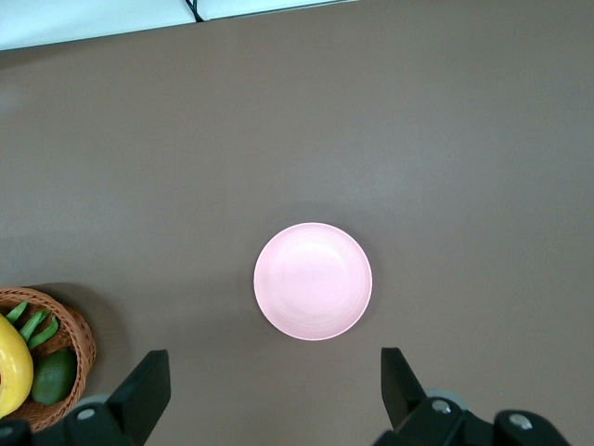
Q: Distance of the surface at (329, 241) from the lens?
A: Close to 0.609 m.
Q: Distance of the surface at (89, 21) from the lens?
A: Close to 0.607 m.
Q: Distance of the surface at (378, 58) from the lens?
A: Close to 0.608 m.
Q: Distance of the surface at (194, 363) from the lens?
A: Close to 0.636 m.
